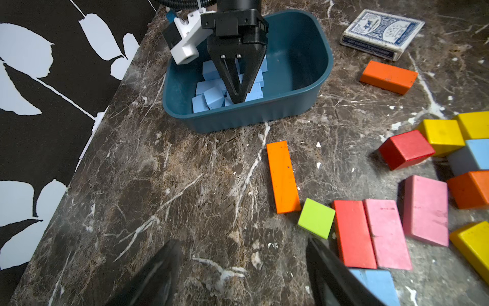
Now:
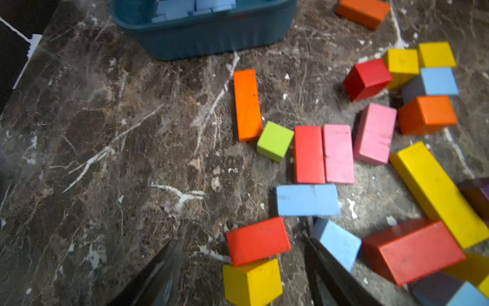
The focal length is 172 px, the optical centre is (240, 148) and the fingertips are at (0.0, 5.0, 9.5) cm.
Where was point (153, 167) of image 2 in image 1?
[194, 238]
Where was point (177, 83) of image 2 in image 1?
[214, 153]
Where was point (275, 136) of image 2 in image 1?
[316, 216]
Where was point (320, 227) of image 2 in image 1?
out of view
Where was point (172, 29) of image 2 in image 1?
[212, 116]
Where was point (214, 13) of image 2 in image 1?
[249, 105]
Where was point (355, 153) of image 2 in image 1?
[406, 233]
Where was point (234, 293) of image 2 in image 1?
out of view
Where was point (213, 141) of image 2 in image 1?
[251, 212]
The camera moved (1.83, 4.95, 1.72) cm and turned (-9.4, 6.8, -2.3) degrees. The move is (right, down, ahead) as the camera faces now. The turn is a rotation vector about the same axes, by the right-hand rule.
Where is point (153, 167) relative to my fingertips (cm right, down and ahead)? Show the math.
Same point in image 1: (194, 238)
Lens distortion: small, but non-square pixels can throw off triangulation
Depth: about 22.1 cm
Right of the camera = (x - centre x) * depth / focal length = (153 - 240) * 22.1 / 172 = -11.2 cm
Down from the camera = (y - centre y) * depth / focal length = (167 - 148) * 22.1 / 172 = 2.4 cm
From the fingertips = (right, down, depth) - fingertips = (-11.2, 2.4, 22.1) - (0.0, 5.0, 9.5) = (-11.2, -2.6, 12.6) cm
Between the fingers? no
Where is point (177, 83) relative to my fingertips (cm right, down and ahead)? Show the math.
Same point in image 1: (214, 153)
Lens distortion: small, but non-square pixels can throw off triangulation
Depth: about 25.2 cm
Right of the camera: about -9.1 cm
Down from the camera: about -8.8 cm
From the fingertips = (right, down, depth) - fingertips = (-9.1, -8.8, 25.2) - (0.0, 5.0, 9.5) = (-9.1, -13.8, 15.7) cm
Between the fingers? no
